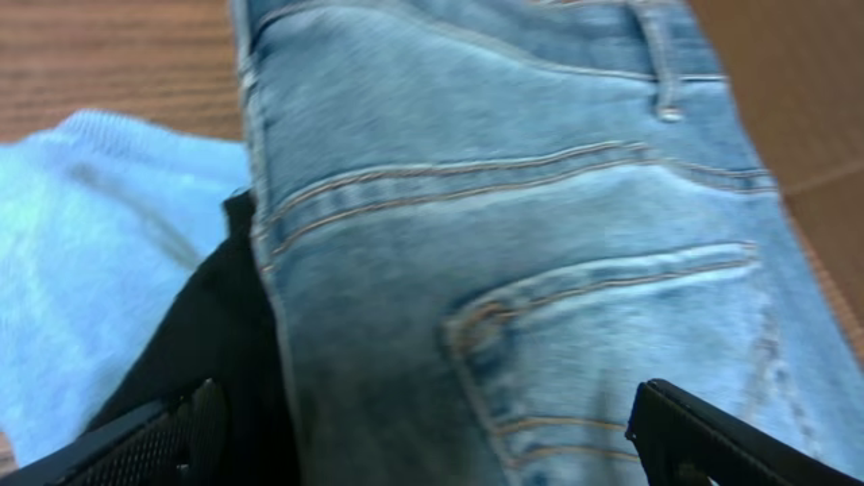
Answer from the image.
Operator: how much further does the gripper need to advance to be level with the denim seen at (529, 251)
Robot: 24 mm
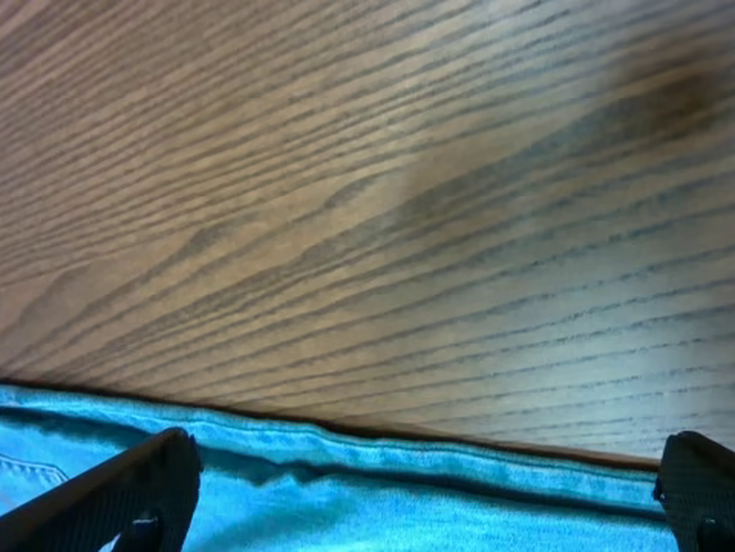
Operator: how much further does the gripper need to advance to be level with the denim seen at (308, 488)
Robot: 91 mm
